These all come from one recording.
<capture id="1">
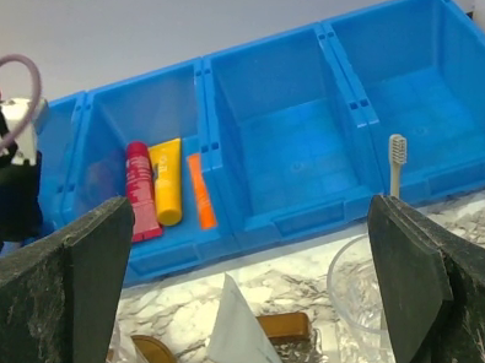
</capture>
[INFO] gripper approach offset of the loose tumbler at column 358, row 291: 10.1cm
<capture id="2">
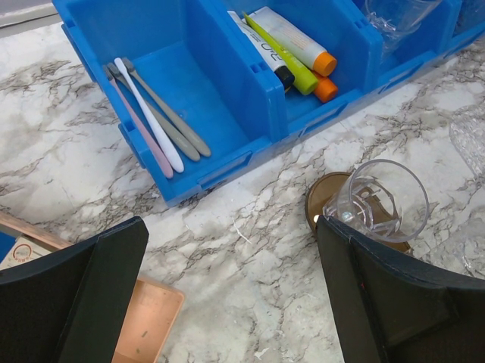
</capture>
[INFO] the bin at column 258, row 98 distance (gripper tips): 21.0cm
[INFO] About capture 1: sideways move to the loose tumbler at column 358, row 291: Right: 9.0cm
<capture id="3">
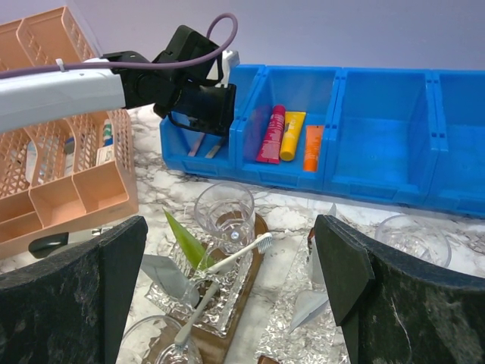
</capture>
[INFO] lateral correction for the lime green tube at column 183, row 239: Left
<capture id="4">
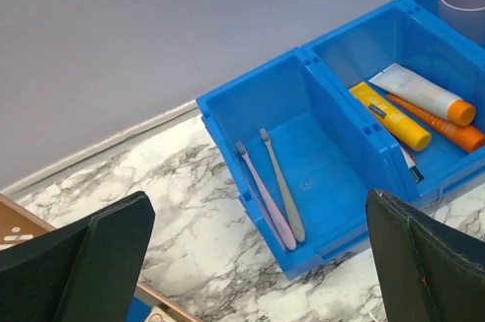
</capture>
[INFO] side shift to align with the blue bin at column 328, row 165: Right: 7.8cm
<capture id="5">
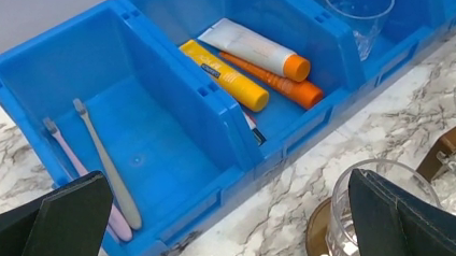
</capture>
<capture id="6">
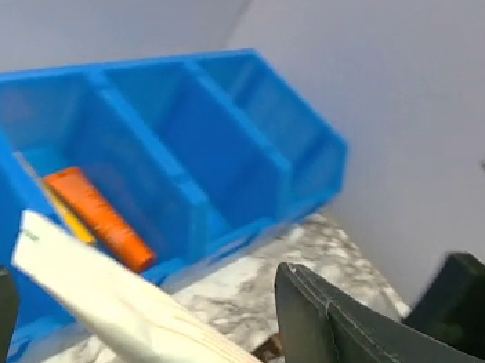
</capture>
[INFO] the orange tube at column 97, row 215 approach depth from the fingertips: 27.9cm
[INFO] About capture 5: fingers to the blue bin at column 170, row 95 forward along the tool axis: 23.7cm
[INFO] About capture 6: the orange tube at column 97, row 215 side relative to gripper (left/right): Left
